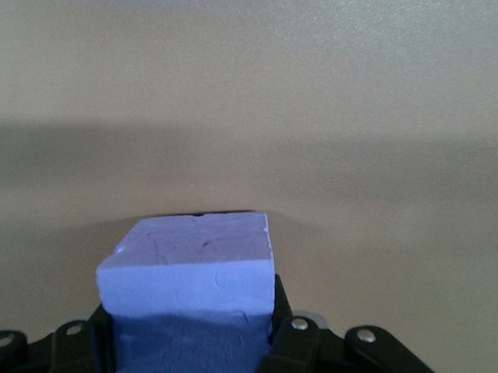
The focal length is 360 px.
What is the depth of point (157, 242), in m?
0.143
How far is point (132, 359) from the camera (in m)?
0.126
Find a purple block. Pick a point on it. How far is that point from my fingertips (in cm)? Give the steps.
Where the fingertips would meet: at (200, 288), depth ≈ 16.4 cm
Purple block: at (187, 281), depth ≈ 12.1 cm
Forward = object depth − fingertip depth = 12.1 − 16.4 = -4.3 cm
Right of the fingertips ≈ -0.1 cm
Down from the fingertips ≈ -1.8 cm
Distance = √(forward² + right² + down²) = √((-4.3)² + (-0.1)² + (-1.8)²) = 4.7 cm
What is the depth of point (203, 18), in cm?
15.5
